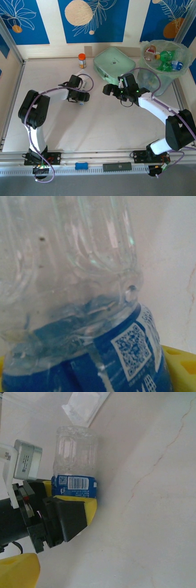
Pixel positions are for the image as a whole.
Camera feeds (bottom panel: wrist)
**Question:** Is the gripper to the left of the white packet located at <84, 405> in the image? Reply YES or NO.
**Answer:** NO

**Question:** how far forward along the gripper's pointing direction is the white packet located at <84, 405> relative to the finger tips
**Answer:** 11.4 inches

